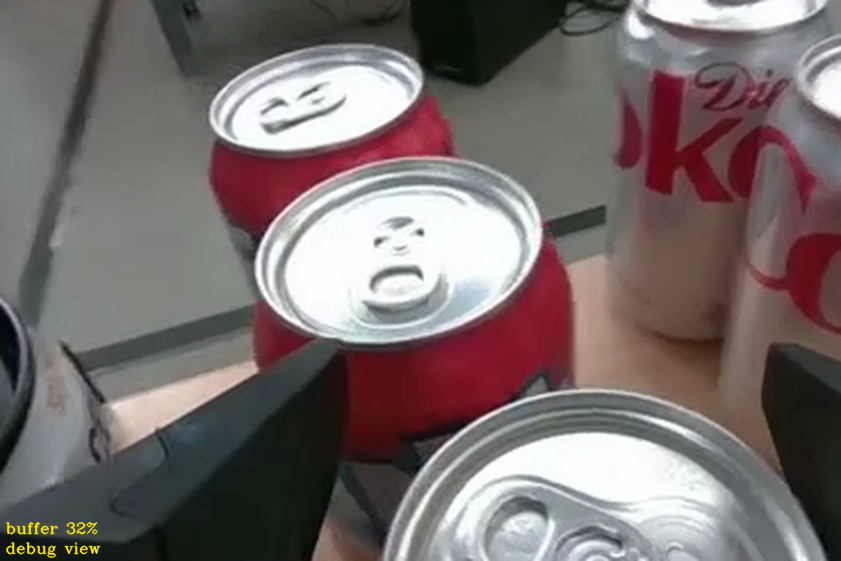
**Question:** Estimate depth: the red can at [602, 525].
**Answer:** 4 inches

